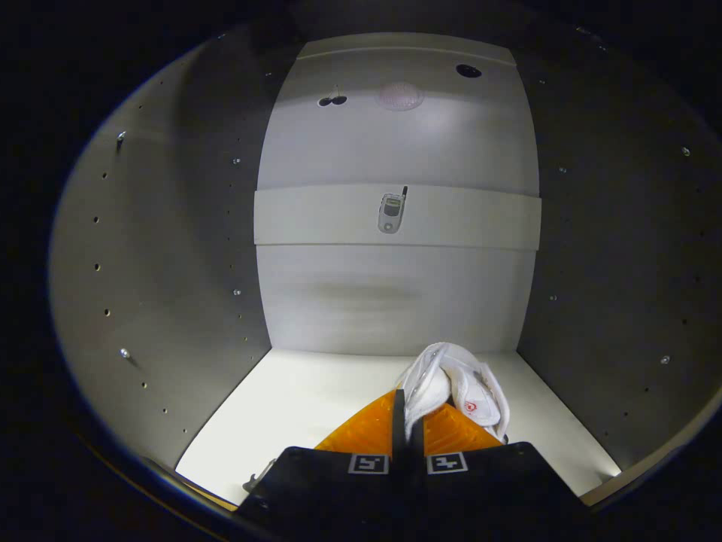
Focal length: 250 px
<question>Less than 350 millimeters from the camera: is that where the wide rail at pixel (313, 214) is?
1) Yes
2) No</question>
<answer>1</answer>
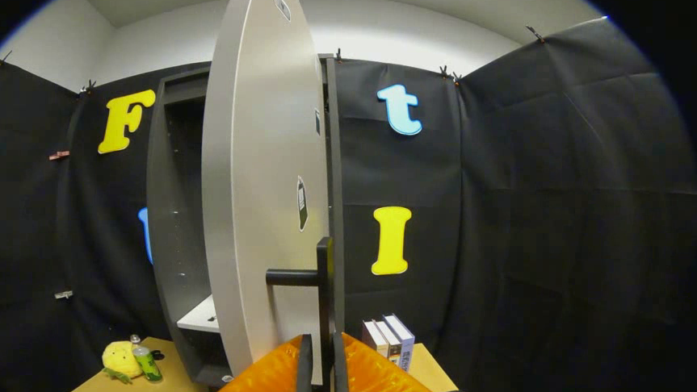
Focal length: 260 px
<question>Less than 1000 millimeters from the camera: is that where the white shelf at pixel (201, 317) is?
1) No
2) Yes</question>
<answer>2</answer>
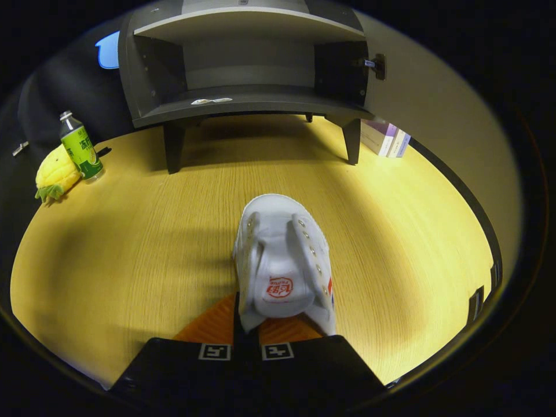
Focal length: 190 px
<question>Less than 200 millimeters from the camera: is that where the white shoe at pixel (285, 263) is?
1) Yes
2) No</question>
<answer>1</answer>
